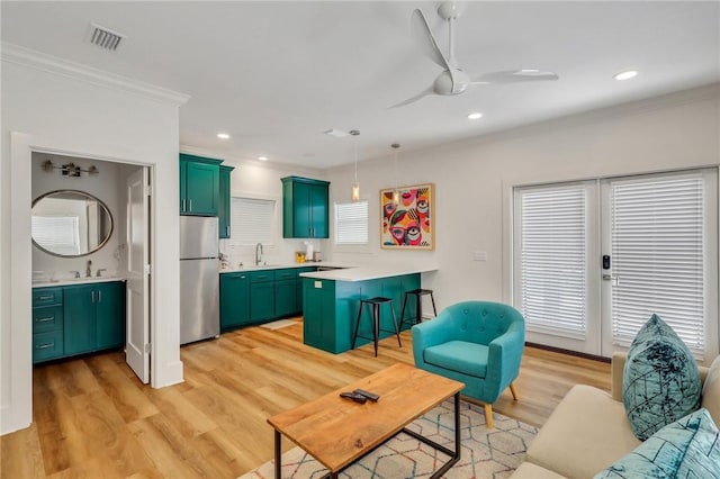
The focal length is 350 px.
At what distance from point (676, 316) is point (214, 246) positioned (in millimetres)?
5296

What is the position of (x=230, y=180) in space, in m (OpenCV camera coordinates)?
(-2.01, -0.92, 5.38)

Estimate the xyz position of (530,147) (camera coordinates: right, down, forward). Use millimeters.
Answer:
(2088, -1123, 4246)

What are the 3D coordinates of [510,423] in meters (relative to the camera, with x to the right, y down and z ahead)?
(1.10, 1.35, 2.54)

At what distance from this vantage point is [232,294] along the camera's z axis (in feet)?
16.7

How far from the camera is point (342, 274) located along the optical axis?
4.23 metres

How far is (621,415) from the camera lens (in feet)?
5.68

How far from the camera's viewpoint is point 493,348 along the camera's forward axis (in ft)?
7.94

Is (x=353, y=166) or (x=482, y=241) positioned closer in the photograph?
(x=482, y=241)

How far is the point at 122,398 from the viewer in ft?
9.66

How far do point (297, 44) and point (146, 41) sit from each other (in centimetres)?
101

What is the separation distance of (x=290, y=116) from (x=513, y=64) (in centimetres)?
228

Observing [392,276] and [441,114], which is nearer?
[441,114]

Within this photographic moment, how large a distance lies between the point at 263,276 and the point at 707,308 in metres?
5.25

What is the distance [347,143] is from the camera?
4984 mm

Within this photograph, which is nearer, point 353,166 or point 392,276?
point 392,276

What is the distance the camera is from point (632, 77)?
2941mm

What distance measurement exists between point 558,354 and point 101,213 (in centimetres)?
578

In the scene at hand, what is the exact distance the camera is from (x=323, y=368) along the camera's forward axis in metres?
3.64

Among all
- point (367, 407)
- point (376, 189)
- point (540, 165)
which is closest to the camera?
point (367, 407)

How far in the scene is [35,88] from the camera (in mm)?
2566

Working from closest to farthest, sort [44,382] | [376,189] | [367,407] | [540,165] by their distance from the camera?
[367,407]
[44,382]
[540,165]
[376,189]

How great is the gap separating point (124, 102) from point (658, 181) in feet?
16.7
